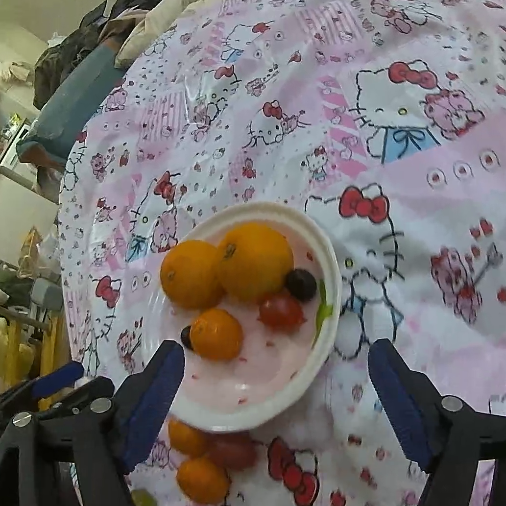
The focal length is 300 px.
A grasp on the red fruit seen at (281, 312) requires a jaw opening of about 0.032 metres.
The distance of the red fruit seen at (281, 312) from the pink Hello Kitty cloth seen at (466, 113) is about 0.219 metres.
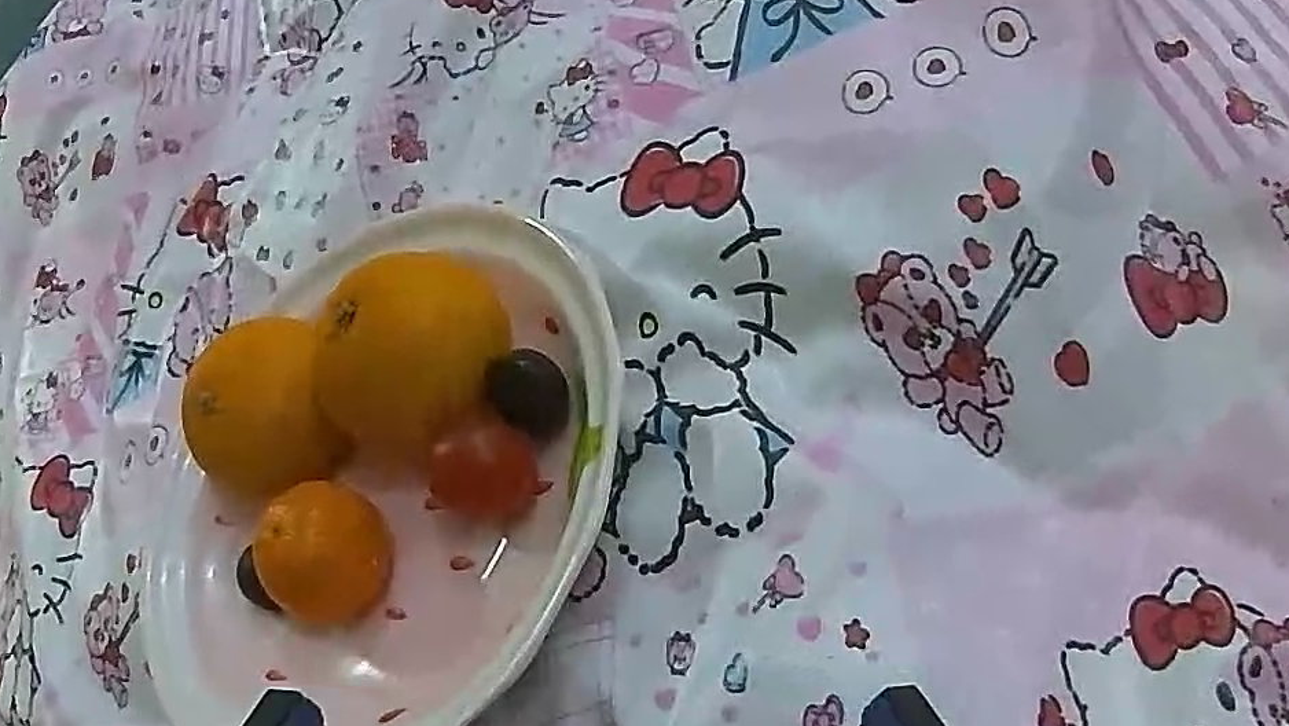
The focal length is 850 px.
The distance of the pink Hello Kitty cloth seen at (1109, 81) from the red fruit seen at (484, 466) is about 0.200 metres.
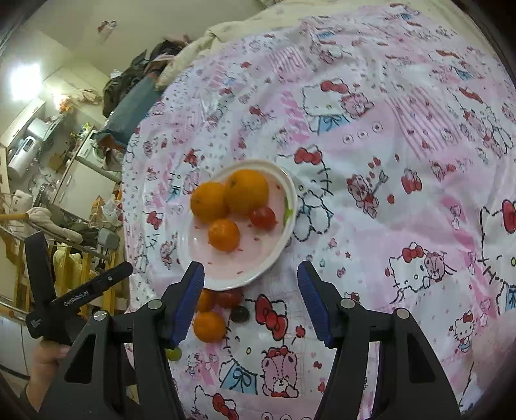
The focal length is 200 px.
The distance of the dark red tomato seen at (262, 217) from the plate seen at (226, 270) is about 0.085 metres.
